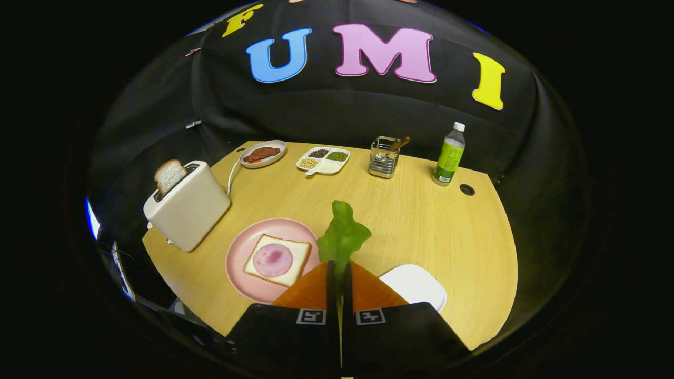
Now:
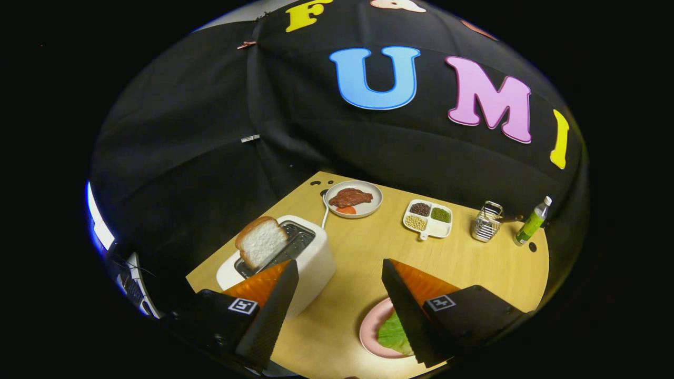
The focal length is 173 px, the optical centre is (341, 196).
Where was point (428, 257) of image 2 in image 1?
[312, 191]
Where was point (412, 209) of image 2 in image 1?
[310, 154]
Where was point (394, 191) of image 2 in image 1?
[302, 144]
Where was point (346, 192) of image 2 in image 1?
[258, 150]
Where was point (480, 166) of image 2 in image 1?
[380, 110]
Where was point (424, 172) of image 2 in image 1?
[327, 126]
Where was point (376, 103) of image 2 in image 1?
[277, 76]
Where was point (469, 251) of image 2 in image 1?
[363, 186]
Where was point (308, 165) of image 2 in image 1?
[242, 139]
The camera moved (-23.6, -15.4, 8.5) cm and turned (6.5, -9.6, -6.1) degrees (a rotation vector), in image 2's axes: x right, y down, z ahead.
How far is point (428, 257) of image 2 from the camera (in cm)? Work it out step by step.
Match in image 1: (312, 191)
Lens distortion: too large to triangulate
Depth: about 39.6 cm
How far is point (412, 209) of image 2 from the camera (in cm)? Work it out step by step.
Match in image 1: (310, 154)
Lens distortion: too large to triangulate
Depth: about 54.7 cm
